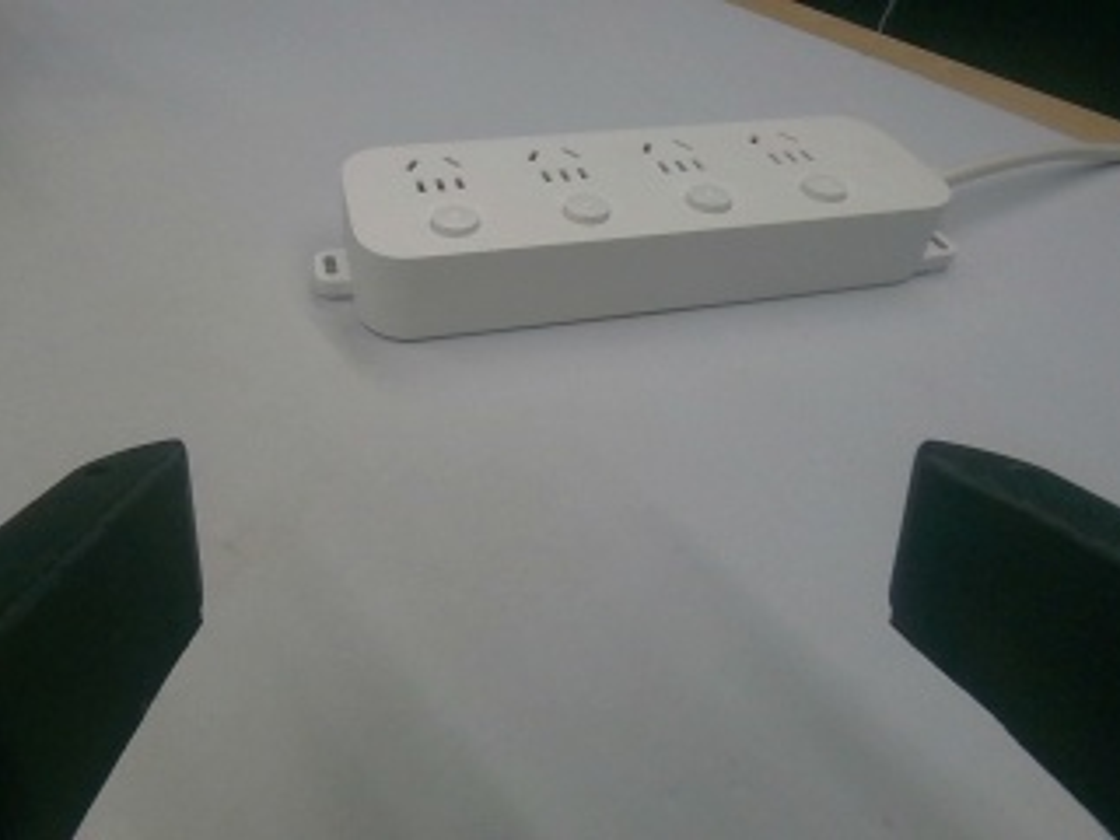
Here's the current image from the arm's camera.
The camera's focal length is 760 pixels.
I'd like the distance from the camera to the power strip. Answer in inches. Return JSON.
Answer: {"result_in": 8.9}
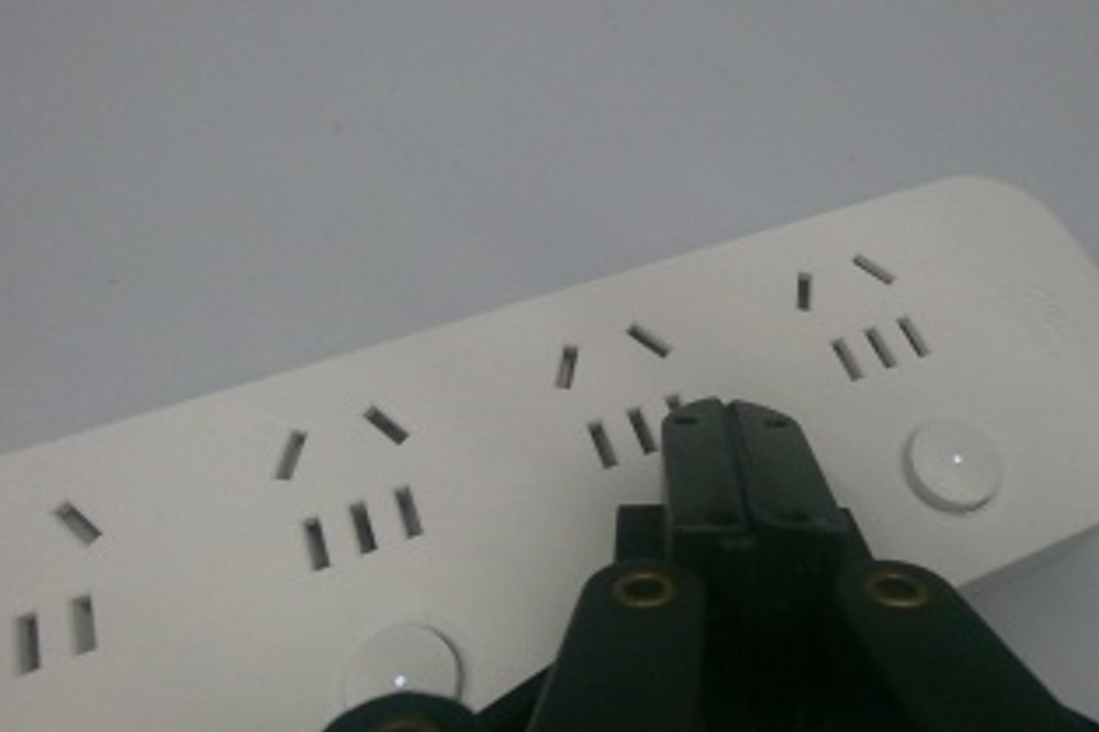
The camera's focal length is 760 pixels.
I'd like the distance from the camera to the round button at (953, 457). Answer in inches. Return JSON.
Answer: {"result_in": 4.5}
